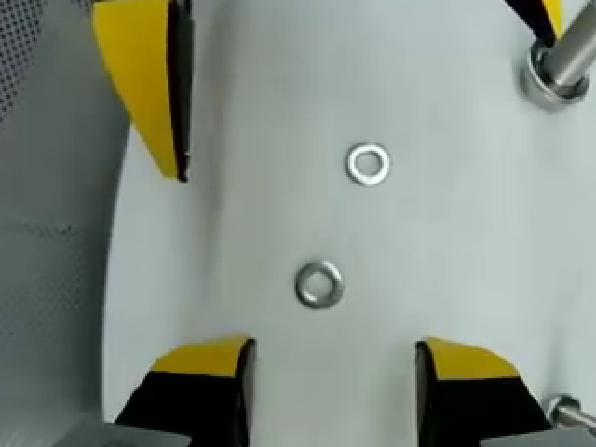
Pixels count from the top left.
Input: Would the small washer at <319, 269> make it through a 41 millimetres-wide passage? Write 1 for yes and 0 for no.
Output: 1
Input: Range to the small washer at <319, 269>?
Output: 6.2 inches.
